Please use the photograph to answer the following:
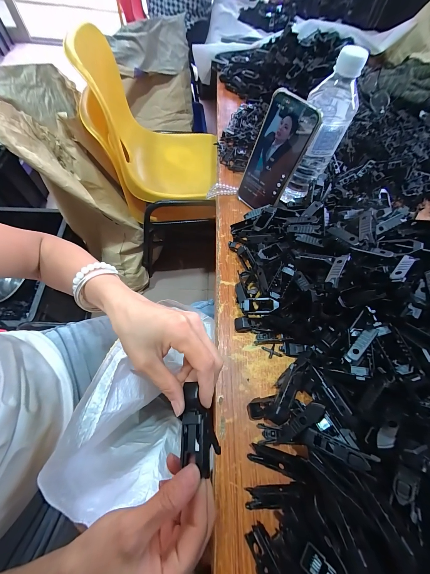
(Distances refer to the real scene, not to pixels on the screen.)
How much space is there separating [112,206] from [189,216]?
0.260m

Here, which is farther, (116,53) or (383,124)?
(116,53)

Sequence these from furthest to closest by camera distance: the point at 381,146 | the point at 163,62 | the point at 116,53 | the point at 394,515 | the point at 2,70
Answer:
the point at 163,62
the point at 116,53
the point at 2,70
the point at 381,146
the point at 394,515

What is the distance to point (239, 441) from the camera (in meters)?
0.262

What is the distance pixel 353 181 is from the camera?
1.445 feet

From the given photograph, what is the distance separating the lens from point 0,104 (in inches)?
18.49

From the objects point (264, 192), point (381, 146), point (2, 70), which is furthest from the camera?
point (2, 70)

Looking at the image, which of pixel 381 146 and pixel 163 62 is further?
pixel 163 62

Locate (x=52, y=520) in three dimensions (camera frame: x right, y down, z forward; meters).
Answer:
(-0.201, 0.288, 0.277)

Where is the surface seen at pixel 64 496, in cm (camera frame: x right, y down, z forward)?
(-15.2, 21.2, 22.7)

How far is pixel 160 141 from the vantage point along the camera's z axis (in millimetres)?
755

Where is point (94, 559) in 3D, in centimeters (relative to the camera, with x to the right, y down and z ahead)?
(-7.7, 17.5, 14.5)

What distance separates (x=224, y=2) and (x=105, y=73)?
61.4 cm

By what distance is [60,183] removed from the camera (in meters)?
0.569

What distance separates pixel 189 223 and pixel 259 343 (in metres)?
0.540

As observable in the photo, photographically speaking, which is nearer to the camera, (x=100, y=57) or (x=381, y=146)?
(x=381, y=146)

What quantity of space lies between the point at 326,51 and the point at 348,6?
618 mm

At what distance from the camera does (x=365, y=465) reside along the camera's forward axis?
20.1 cm

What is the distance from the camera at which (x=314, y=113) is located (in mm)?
294

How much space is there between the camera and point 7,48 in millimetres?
1609

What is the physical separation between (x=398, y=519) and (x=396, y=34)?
1.186 m

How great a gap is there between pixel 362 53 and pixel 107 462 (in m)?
0.612

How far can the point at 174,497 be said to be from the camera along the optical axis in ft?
0.527
